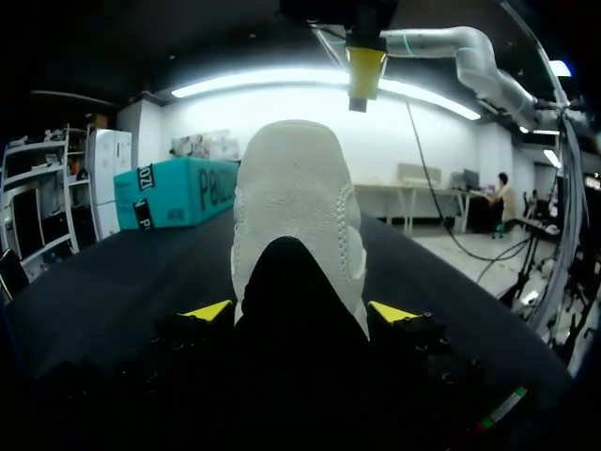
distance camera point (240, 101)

around 2.68m

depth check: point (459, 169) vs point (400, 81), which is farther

point (459, 169)

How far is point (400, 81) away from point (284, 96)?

around 1.90m

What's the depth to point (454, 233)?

around 2.73m

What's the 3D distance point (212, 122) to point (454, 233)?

around 4.59m

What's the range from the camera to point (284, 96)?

around 2.69m

